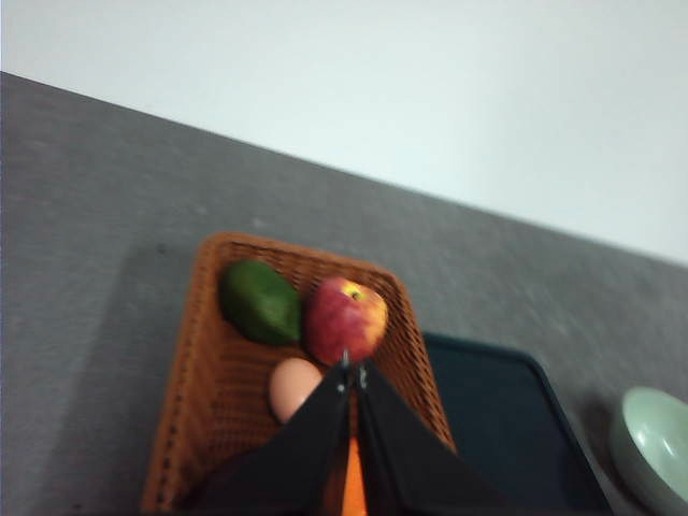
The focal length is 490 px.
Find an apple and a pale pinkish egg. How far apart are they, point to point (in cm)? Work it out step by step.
Apple: pixel (345, 317), depth ≈ 39.1 cm
Pale pinkish egg: pixel (295, 378), depth ≈ 35.9 cm
Offset across the image ≈ 5.5 cm
Depth offset = 39.1 − 35.9 = 3.2 cm
Straight-line distance = √(offset across the image² + depth offset²) = √(5.5² + 3.2²) = 6.4 cm
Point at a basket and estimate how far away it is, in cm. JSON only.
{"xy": [216, 418], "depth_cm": 35.2}
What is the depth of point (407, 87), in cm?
68.9
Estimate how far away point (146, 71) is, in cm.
62.9
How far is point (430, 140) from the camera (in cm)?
75.0
